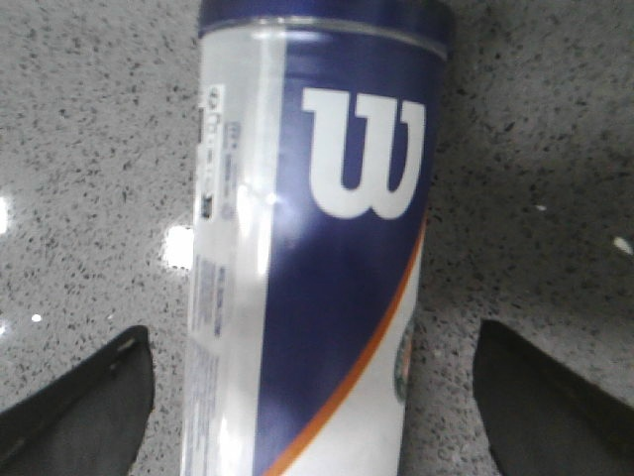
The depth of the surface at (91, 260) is 8.6 in.
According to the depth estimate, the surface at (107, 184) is 8.3 in from the camera.
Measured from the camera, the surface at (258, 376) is 5.0 in away.
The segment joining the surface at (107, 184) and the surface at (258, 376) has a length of 4.9 in.
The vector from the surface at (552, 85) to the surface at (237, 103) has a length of 4.6 in.
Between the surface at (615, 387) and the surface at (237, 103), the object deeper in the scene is the surface at (615, 387).
